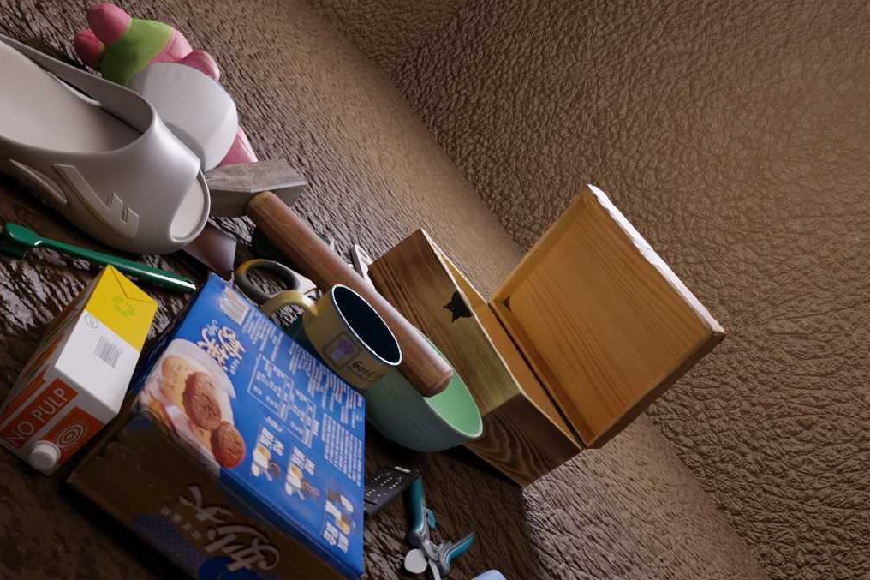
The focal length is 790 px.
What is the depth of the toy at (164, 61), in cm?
81.7
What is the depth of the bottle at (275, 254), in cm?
90.3
